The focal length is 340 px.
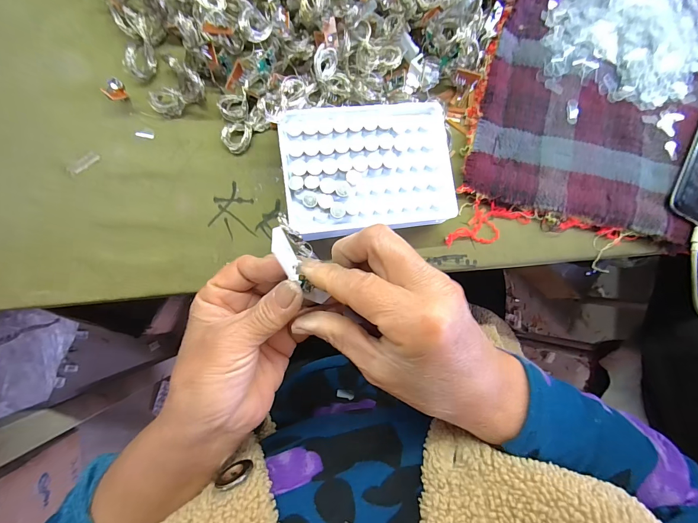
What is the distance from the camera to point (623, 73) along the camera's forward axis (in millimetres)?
310

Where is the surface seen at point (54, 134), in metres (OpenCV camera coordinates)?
(-0.225, -0.097, 0.257)

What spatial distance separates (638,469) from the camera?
22.1cm

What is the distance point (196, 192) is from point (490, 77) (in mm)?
271

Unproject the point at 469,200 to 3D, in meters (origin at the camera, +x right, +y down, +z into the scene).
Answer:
(0.106, -0.054, 0.297)

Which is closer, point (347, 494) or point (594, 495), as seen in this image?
point (594, 495)

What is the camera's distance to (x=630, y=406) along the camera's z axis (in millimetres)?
647

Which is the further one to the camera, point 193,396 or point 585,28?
point 585,28

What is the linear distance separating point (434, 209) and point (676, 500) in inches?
9.71

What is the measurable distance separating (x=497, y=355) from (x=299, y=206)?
0.540 feet

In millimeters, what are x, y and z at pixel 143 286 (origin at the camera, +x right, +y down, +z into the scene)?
(-158, 19, 259)

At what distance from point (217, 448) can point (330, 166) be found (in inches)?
7.87

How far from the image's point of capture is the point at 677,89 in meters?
0.317

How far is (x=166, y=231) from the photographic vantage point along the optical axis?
10.37 inches

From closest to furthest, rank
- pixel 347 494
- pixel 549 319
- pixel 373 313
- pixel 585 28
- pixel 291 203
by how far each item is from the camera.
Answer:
pixel 373 313, pixel 347 494, pixel 291 203, pixel 585 28, pixel 549 319

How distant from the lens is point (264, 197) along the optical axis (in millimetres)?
277

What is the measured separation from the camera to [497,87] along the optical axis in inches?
11.60

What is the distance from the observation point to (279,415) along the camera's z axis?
0.340 meters

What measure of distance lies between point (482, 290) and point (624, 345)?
40.1 centimetres

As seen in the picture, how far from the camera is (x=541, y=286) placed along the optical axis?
3.427 ft

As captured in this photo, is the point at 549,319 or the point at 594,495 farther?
the point at 549,319

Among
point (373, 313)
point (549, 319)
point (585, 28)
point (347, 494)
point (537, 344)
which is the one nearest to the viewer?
point (373, 313)

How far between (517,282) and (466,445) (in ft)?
3.331
